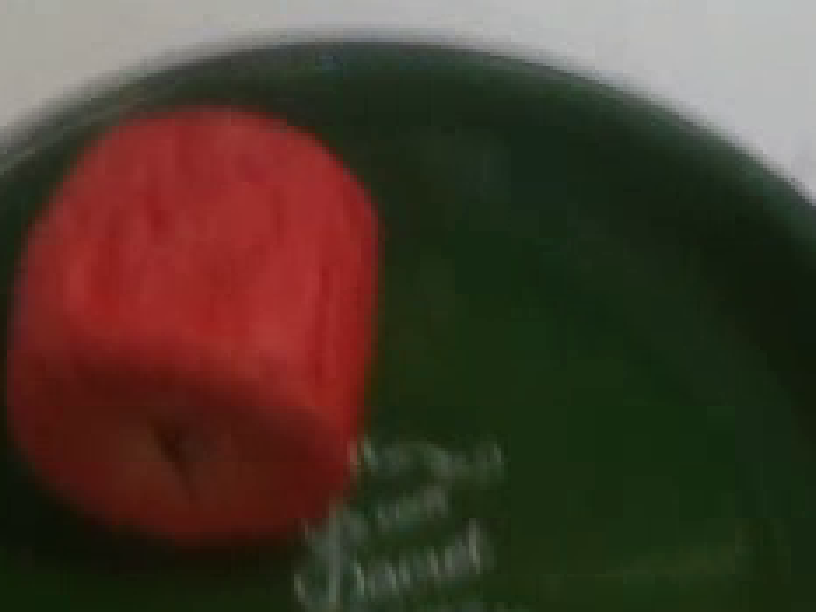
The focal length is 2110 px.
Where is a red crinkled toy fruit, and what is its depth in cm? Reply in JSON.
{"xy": [197, 288], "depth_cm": 36.2}
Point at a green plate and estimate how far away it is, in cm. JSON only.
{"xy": [674, 449], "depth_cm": 42.0}
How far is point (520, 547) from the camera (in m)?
0.411
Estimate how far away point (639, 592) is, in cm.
40.7
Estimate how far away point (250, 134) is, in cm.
38.1
